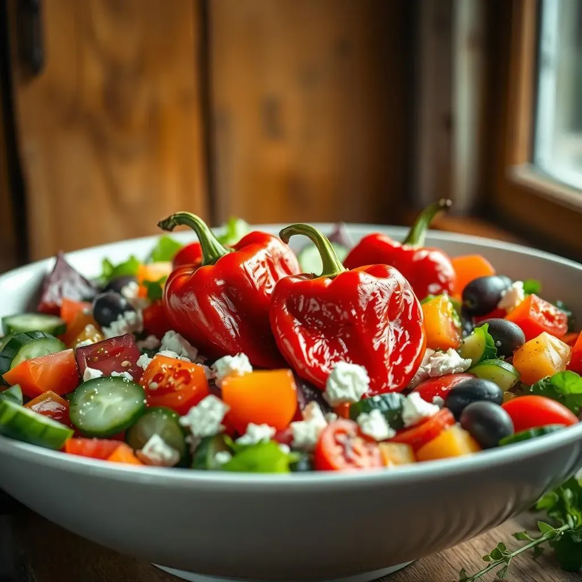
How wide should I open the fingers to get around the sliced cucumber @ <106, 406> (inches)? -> Around 1.3 in
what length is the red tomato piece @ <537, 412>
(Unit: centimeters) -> Around 3.1 cm
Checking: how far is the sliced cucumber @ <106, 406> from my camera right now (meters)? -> Around 0.532 m
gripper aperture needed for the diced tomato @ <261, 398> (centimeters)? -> Around 3.1 cm
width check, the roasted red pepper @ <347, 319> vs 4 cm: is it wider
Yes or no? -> Yes
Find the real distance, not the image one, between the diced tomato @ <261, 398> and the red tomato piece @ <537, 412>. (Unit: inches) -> Around 4.7 in
